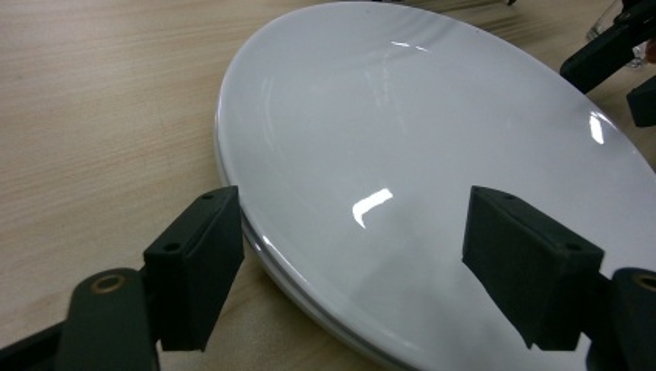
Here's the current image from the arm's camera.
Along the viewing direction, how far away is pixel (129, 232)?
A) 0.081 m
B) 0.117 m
B
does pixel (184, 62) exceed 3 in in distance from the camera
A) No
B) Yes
B
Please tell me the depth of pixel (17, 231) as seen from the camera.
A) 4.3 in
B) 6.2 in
A
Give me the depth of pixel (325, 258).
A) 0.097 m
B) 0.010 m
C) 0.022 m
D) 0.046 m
A
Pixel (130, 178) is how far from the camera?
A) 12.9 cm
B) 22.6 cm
A
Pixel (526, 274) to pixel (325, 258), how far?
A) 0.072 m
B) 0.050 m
B
